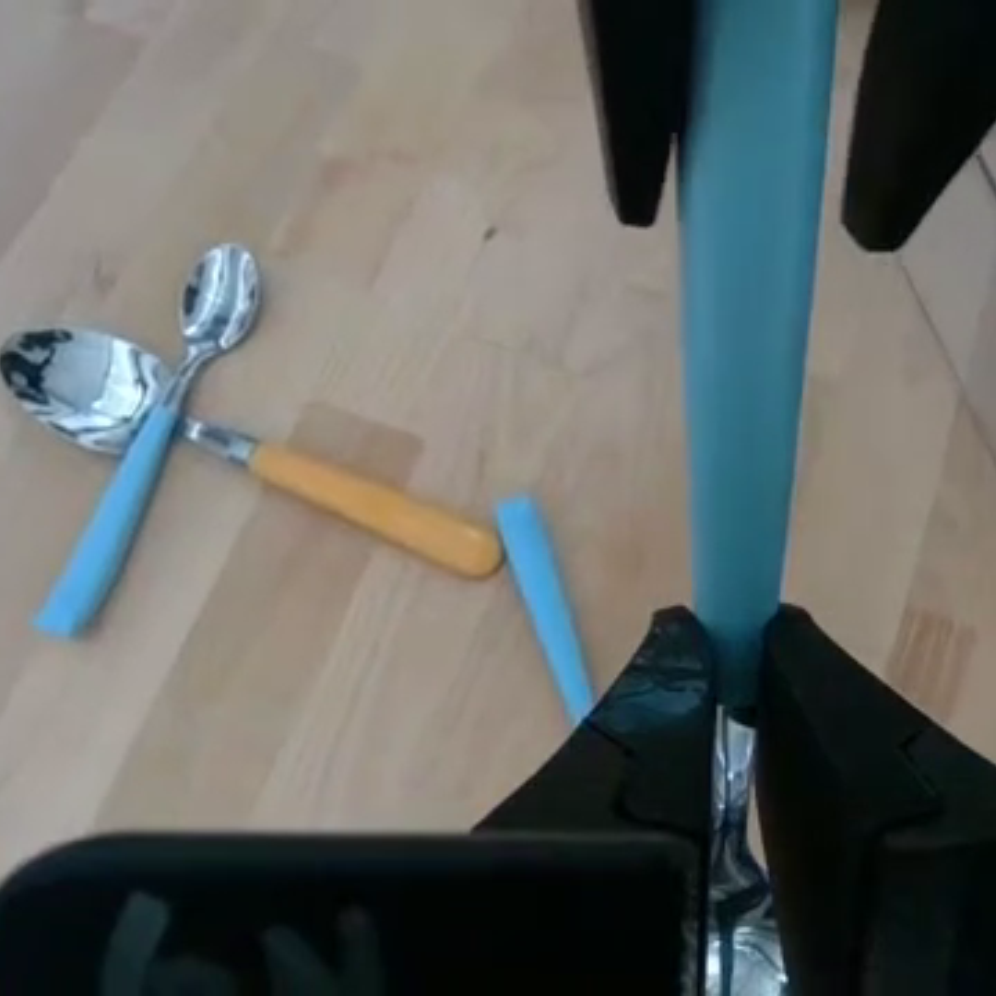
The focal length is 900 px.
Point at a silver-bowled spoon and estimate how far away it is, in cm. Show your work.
Position in the image: (222, 294)
Edge pixels: (69, 638), (244, 249)
Size in pixels = √((244 − 69)² + (638 − 249)²) = 427 px
Real size ≈ 15.5 cm
Distance = focal length × real size / size in pixels = 900 × 15.5 / 427 = 32.7 cm
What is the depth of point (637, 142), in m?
0.086
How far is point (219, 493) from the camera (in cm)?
32.6
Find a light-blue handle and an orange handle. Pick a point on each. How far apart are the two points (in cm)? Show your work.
Light-blue handle: at (100, 554), depth ≈ 30.9 cm
Orange handle: at (463, 543), depth ≈ 31.9 cm
Difference across the image ≈ 12.5 cm
Depth difference = 31.9 − 30.9 = 1.0 cm
Straight-line distance = √(difference across the image² + depth difference²) = √(12.5² + 1.0²) = 12.5 cm
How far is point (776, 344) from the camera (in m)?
0.089
